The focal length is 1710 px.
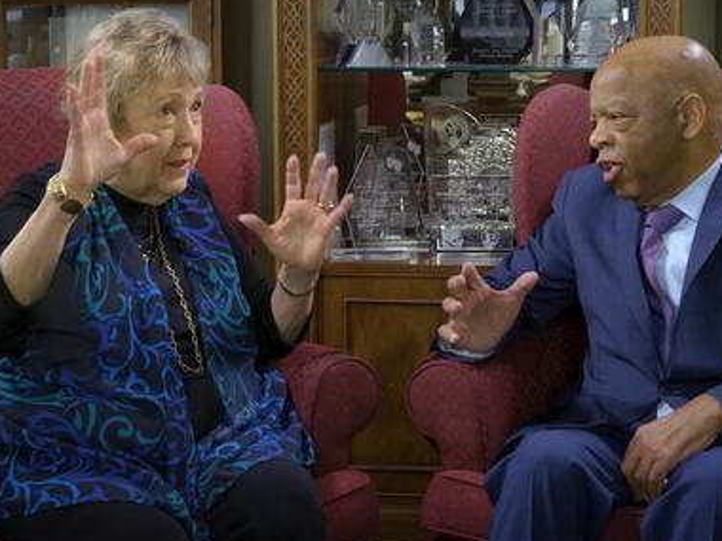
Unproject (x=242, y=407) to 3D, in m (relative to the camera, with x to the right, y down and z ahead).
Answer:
(-0.18, 0.21, 2.65)

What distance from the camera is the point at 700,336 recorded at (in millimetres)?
2670

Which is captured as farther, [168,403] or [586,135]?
[586,135]

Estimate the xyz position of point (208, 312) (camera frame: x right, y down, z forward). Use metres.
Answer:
(-0.24, 0.06, 2.65)

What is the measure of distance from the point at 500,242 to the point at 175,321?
1.17m

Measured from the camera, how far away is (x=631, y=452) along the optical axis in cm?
256

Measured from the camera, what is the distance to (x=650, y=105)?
268cm

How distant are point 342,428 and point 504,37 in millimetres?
1247

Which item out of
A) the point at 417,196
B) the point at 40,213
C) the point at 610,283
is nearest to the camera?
the point at 40,213

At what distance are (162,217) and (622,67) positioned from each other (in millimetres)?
764

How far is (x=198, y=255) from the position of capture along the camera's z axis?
8.86ft

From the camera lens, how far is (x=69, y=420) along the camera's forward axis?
248cm

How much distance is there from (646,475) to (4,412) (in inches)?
37.2

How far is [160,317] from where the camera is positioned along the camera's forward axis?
2.55 m

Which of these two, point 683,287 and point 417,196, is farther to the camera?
point 417,196

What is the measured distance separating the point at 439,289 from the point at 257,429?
1.00 m

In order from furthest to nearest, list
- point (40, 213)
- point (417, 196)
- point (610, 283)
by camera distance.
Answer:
point (417, 196)
point (610, 283)
point (40, 213)

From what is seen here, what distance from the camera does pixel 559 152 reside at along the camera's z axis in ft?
9.88

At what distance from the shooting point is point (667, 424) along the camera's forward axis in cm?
254

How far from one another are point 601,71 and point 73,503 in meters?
1.07

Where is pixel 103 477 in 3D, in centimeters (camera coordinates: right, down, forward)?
(-36, 29, 244)

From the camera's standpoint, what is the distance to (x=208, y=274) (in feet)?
8.81
